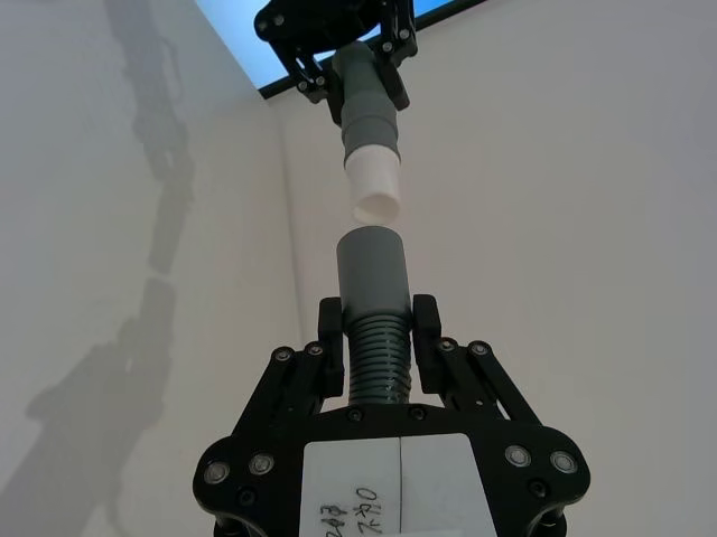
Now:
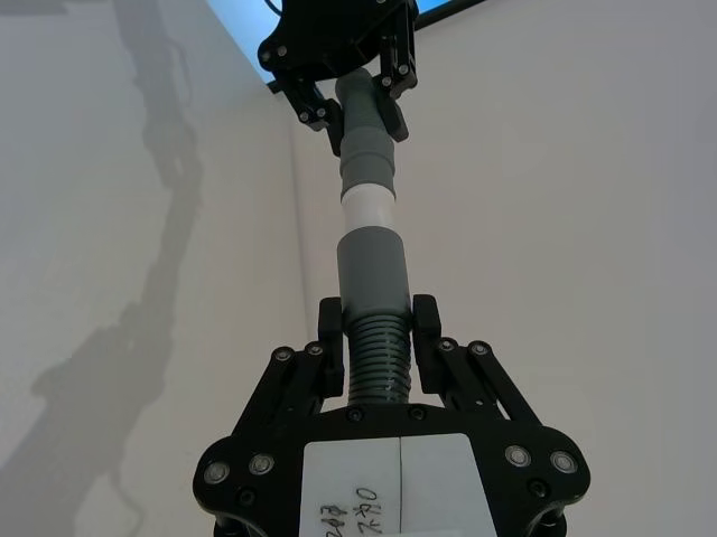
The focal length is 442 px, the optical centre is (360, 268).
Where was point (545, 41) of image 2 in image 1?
[535, 49]
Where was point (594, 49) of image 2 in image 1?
[584, 56]
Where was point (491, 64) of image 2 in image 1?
[482, 71]
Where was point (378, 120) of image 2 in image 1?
[379, 85]
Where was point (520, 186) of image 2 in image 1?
[515, 188]
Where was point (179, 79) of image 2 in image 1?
[171, 77]
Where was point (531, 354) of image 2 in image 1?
[533, 356]
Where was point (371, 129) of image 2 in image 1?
[372, 93]
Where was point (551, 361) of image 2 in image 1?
[554, 364]
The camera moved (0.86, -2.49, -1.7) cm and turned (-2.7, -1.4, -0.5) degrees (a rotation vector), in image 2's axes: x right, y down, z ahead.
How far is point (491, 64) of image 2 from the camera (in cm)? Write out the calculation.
Same point in image 1: (482, 71)
Lens distortion: small
Without the rotation = (482, 71) rotated by (2.7, 1.4, 0.5) degrees = (498, 45)
Shift in y = 45 - 64 = -19 px
Pixels from centre = 45 - 268 = -223 px
Depth = (focal length * move down - pixels from centre * move ahead) / shift = (442 * (-2.49) - (-223) * (-1.7)) / (-19) = (-1100.58 - 379.1) / (-19) = -1479.68 / (-19) = 77.9 cm
